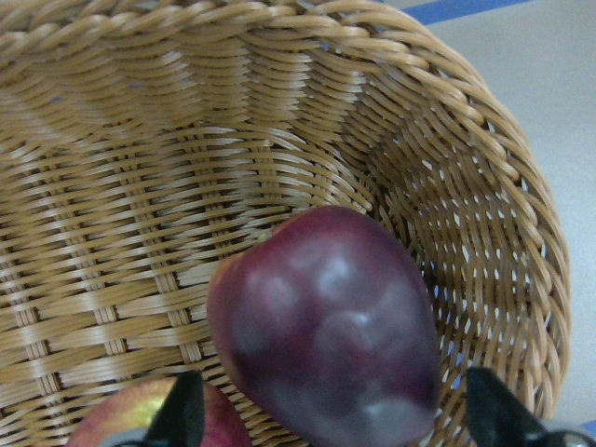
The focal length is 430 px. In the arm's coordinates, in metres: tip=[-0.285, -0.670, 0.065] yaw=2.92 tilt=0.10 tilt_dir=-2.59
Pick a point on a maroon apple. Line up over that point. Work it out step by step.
Maroon apple: pixel (321, 320)
Going straight down, the gripper lands at: (331, 379)
Offset right in the picture ~ -0.006 m
Offset up in the picture ~ 0.026 m
Picture right, in the arm's axes = (cos(yaw), sin(yaw)) = (cos(2.92), sin(2.92)) = (-0.976, 0.220)
Picture up, in the arm's axes = (-sin(yaw), cos(yaw)) = (-0.220, -0.976)
Move = offset right * picture right + offset up * picture up = -0.006 * (-0.976, 0.220) + 0.026 * (-0.220, -0.976) = (0.000, -0.027) m
Goal = tip + move = (-0.285, -0.670) + (0.000, -0.027) = (-0.285, -0.697) m
Distance to move = sqrt(0.000**2 + (-0.027)**2) = 0.027 m
Lined up before moving (within 0.02 m)? 0.027 >= 0.02, so no
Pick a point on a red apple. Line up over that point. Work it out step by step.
Red apple: pixel (131, 409)
Going straight down, the gripper lands at: (331, 379)
Offset right in the picture ~ -0.079 m
Offset up in the picture ~ -0.017 m
Picture right, in the arm's axes = (cos(yaw), sin(yaw)) = (cos(2.92), sin(2.92)) = (-0.976, 0.220)
Picture up, in the arm's axes = (-sin(yaw), cos(yaw)) = (-0.220, -0.976)
Move = offset right * picture right + offset up * picture up = -0.079 * (-0.976, 0.220) + (-0.017) * (-0.220, -0.976) = (0.081, -0.001) m
Goal = tip + move = (-0.285, -0.670) + (0.081, -0.001) = (-0.204, -0.671) m
Distance to move = sqrt(0.081**2 + (-0.001)**2) = 0.081 m
Lined up before moving (within 0.02 m)? 0.081 >= 0.02, so no
